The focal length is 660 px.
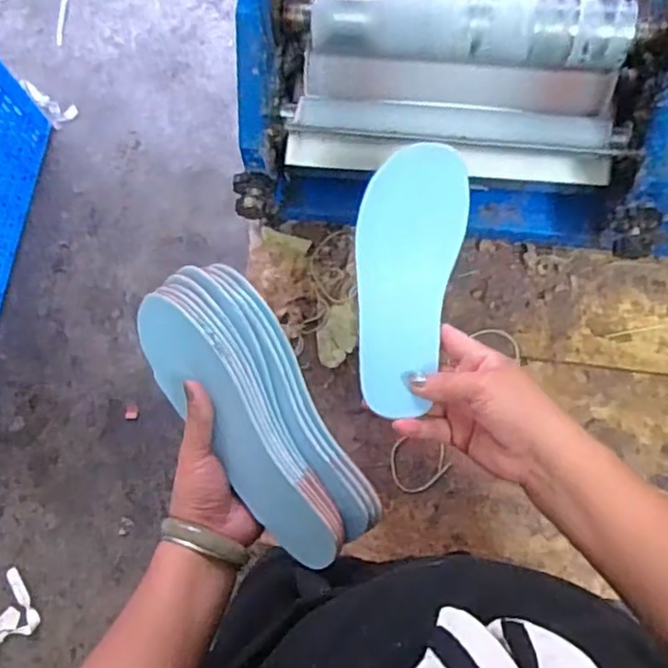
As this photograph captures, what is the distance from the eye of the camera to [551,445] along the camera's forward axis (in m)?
0.44

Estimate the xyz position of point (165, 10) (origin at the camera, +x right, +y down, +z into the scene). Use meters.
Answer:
(-0.404, -0.751, 1.621)

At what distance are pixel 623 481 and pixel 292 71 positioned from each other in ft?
1.56

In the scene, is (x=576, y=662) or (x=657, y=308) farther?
(x=657, y=308)

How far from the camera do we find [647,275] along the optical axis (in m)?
0.73

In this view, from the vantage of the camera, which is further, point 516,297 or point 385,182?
point 516,297

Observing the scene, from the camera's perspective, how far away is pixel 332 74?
635mm

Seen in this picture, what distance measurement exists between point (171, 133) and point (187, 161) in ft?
0.26

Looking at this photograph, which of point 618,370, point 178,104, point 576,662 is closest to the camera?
point 576,662

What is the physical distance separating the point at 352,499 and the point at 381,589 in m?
0.09

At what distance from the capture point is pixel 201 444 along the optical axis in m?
0.48

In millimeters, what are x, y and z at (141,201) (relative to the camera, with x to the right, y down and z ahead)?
(-444, -295, 1518)

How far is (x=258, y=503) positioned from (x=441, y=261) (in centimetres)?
23.5

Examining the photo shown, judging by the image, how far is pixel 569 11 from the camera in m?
0.58

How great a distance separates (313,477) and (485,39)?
388mm

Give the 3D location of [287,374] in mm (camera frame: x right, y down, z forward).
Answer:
(-36, 32, 486)

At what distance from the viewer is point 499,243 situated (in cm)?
73.8

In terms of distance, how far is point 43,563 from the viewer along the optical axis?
1.33m

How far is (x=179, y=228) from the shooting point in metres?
1.51

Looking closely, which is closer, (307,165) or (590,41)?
(590,41)

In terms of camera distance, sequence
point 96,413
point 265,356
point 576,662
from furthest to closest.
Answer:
1. point 96,413
2. point 265,356
3. point 576,662

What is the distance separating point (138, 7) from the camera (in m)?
1.62

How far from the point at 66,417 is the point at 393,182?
1.09m
